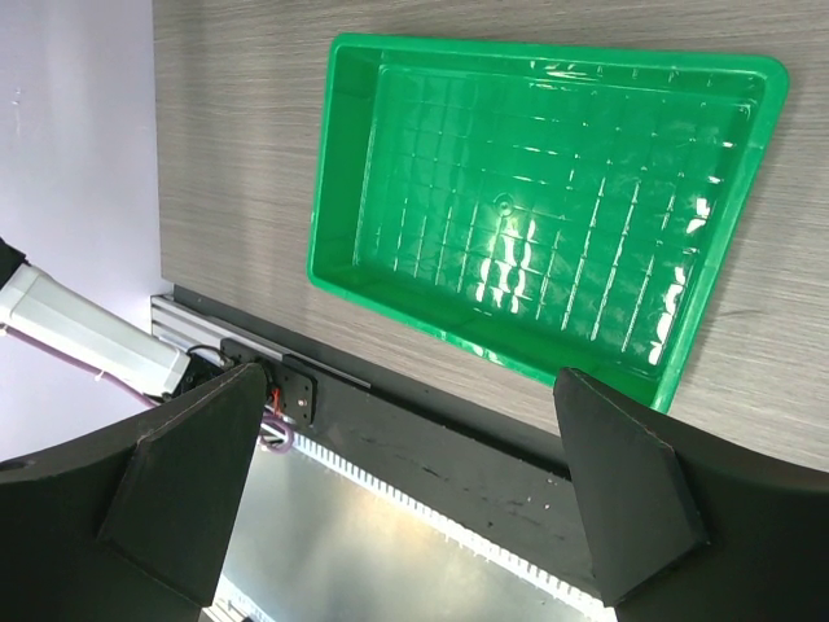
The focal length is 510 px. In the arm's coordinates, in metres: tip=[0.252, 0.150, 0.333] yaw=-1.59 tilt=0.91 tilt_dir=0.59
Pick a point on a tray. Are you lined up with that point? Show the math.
Tray: pixel (531, 204)
Spot straight below the gripper: (648, 279)
Gap right in the picture ≈ -0.101 m
Gap up in the picture ≈ 0.060 m
Picture right, in the arm's axes = (cos(yaw), sin(yaw)) = (cos(-1.59), sin(-1.59)) = (-0.019, -1.000)
Picture up, in the arm's axes = (-sin(yaw), cos(yaw)) = (1.000, -0.019)
Move = gap right · picture right + gap up · picture up = -0.101 · (-0.019, -1.000) + 0.060 · (1.000, -0.019) = (0.062, 0.100) m
Goal = tip + move = (0.252, 0.150) + (0.062, 0.100) = (0.314, 0.250) m
Length of the move = √(0.062² + 0.100²) = 0.118 m
Lined up (within 0.02 m)? 0.118 ≥ 0.02, so no
